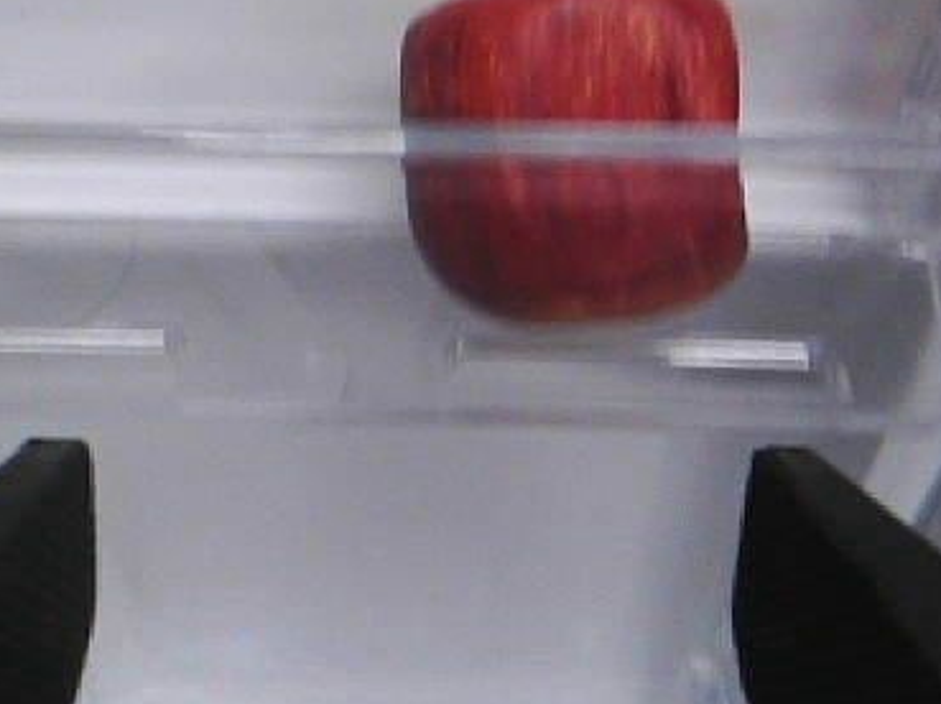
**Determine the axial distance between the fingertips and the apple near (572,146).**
8.6 cm

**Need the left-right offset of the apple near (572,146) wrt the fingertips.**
2.4 cm to the right

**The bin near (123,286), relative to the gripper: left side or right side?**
left

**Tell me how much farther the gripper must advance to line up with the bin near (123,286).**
16.8 cm

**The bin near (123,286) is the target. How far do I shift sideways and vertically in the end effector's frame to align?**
6.9 cm to the left, 5.0 cm down

